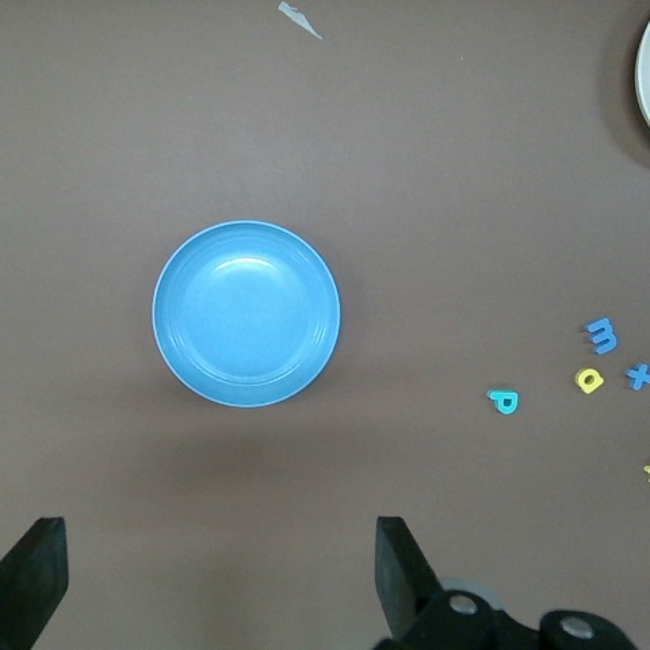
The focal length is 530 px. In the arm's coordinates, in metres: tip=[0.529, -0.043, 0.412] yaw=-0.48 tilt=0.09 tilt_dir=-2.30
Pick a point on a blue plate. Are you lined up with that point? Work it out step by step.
Blue plate: pixel (247, 298)
Where the gripper would land: (254, 323)
Offset right in the image ≈ -0.008 m
Offset up in the image ≈ 0.026 m
Image right, in the arm's axes = (cos(yaw), sin(yaw)) = (cos(-0.48), sin(-0.48)) = (0.887, -0.462)
Image up, in the arm's axes = (-sin(yaw), cos(yaw)) = (0.462, 0.887)
Move = offset right · image right + offset up · image up = -0.008 · (0.887, -0.462) + 0.026 · (0.462, 0.887) = (0.005, 0.027) m
Goal = tip + move = (0.529, -0.043) + (0.005, 0.027) = (0.534, -0.016) m
Length of the move = √(0.005² + 0.027²) = 0.027 m
Lined up (within 0.02 m)? 0.027 ≥ 0.02, so no
